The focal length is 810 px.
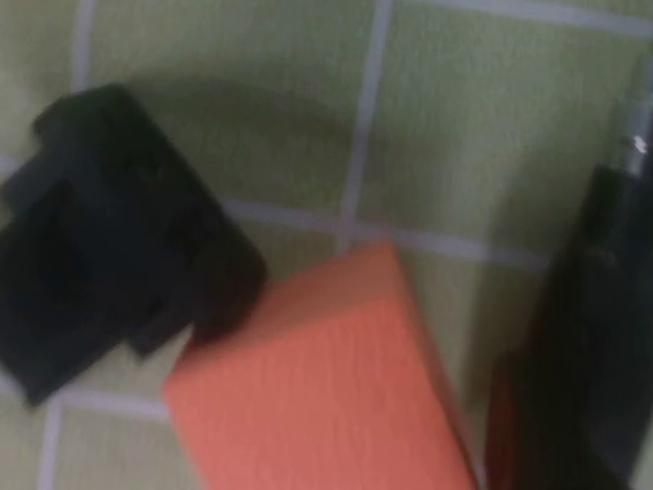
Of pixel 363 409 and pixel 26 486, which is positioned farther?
pixel 26 486

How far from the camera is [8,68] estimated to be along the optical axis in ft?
0.468

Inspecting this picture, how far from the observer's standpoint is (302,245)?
0.143 meters

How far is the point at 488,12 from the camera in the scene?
0.137 m

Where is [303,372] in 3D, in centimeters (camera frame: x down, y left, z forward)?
(1.7, 0.3, 11.1)

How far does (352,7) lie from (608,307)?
0.064 metres

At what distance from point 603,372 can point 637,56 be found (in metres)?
0.052

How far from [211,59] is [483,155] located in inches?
1.95

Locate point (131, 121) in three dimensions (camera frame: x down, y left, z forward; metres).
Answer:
(-0.020, 0.032, 0.133)

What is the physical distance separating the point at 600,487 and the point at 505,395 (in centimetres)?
2.7

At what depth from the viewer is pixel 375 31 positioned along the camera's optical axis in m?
0.138

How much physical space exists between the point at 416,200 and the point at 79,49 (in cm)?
6.4

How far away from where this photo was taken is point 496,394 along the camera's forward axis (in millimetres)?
115

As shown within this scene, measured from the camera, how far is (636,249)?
0.131 m

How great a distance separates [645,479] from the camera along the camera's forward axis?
0.146m

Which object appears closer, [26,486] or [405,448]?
[405,448]

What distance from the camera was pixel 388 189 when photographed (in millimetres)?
141

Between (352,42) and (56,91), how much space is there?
2.05 inches

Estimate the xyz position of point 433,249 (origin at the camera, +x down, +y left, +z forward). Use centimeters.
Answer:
(0.1, -1.9, 14.2)

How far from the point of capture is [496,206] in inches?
5.55
